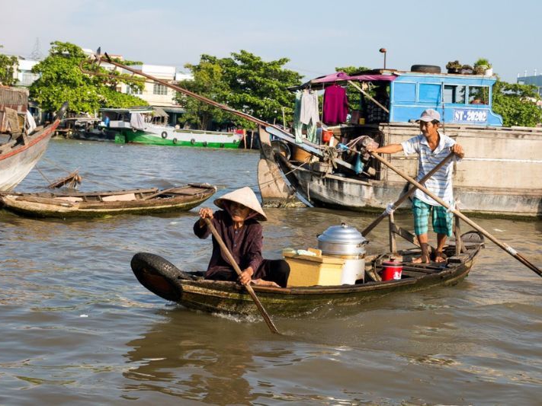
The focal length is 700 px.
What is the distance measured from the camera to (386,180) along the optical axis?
16194mm

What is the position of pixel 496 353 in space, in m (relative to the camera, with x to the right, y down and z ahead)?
(2.00, 1.33, 6.23)

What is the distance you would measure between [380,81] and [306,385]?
1273 cm

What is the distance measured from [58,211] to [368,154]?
23.0ft

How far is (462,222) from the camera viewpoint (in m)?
15.6

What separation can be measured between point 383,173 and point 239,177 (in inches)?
490

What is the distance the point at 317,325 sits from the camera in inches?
266

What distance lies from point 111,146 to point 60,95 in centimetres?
835

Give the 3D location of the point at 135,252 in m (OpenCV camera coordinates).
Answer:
(-2.02, 0.74, 10.43)

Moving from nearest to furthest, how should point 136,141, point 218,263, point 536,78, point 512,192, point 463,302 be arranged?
1. point 218,263
2. point 463,302
3. point 512,192
4. point 136,141
5. point 536,78

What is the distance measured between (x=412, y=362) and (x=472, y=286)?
3.36 m

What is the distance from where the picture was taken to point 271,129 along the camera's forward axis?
648 inches

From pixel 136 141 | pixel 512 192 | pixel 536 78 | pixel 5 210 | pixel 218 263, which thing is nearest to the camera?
pixel 218 263

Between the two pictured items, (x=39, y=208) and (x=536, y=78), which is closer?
(x=39, y=208)

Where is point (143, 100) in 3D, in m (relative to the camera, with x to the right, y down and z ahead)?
(-10.43, -8.37, 57.27)

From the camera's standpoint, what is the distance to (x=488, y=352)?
6.23 m

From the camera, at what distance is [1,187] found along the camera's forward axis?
1624 cm

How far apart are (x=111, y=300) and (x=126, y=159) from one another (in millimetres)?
27404

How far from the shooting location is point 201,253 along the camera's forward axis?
11.1m

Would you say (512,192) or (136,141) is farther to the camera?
(136,141)

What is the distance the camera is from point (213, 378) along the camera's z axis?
5.29m

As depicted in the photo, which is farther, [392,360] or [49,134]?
[49,134]

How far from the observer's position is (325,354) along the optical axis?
592 cm
